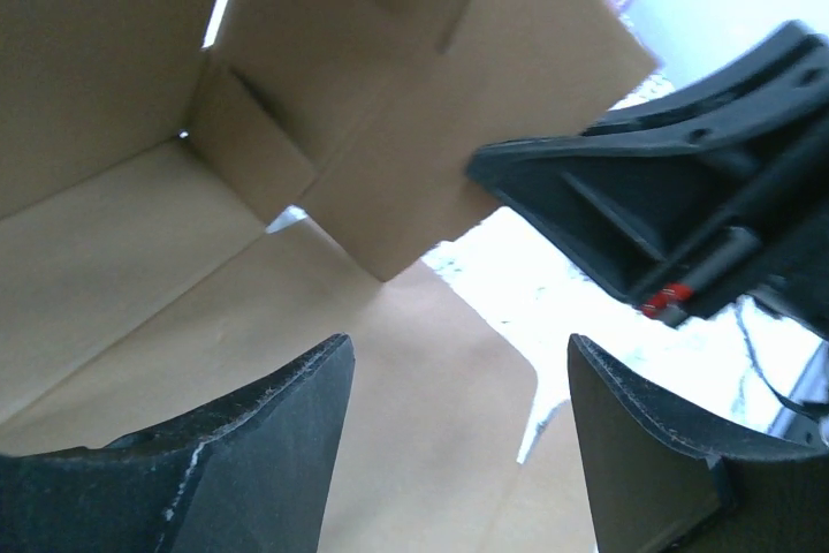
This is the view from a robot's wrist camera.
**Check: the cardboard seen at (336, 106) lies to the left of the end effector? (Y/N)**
Y

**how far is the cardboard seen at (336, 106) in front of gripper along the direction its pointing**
9.8 centimetres

